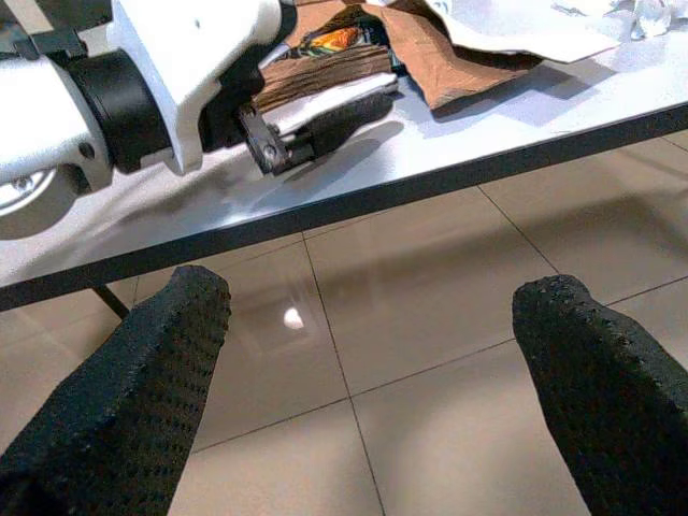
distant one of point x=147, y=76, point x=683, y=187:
point x=683, y=187
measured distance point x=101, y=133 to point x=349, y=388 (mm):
807
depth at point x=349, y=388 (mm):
900
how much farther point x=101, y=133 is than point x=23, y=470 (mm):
118
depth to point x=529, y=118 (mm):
239
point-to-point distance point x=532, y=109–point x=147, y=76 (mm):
199
